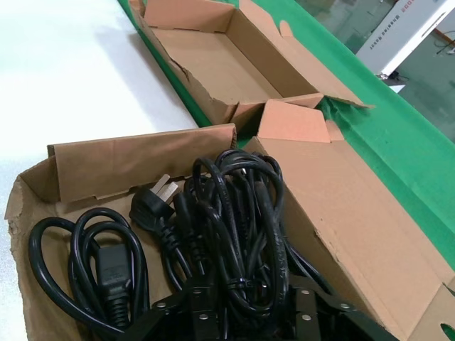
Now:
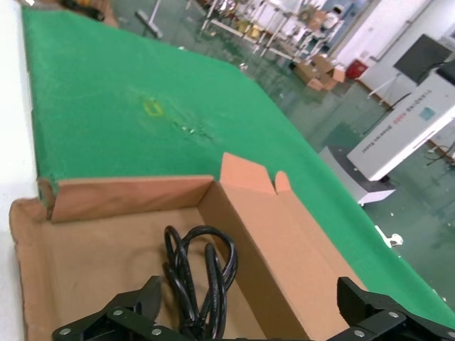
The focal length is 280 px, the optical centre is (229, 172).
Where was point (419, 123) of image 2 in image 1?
[427, 6]
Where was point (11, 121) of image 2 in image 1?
out of view
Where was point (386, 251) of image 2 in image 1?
[371, 77]
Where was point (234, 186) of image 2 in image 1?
[249, 15]
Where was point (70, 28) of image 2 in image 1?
out of view
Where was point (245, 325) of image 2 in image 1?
[267, 87]
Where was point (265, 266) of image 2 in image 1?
[275, 49]
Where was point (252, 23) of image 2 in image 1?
out of view
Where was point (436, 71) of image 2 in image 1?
out of view
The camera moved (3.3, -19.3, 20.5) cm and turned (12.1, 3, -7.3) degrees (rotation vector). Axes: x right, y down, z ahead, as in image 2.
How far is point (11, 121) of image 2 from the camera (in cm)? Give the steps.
Match in image 1: out of view, so can't triangulate
Depth ≈ 32.4 cm
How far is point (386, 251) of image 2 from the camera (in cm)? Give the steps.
Match in image 1: (371, 77)
Lens distortion: small
Without the rotation = (371, 77) rotated by (-12.1, -3, 7.3) degrees = (354, 157)
Parallax in y = 157 - 251 = -94 px
Pixels from centre = 157 - 172 = -15 px
Depth = (focal length · move down - pixels from centre · move ahead) / parallax = (280 · (-19.3) - (-15) · 20.5) / (-94) = (-5404 - (-307.5)) / (-94) = -5096.5 / (-94) = 54.2 cm
